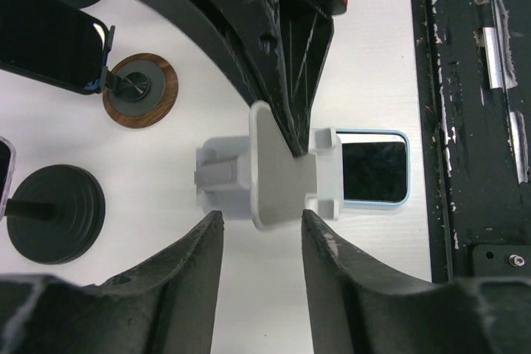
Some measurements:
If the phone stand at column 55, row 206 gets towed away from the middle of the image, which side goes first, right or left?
Left
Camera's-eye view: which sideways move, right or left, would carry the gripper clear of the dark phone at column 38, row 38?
Right
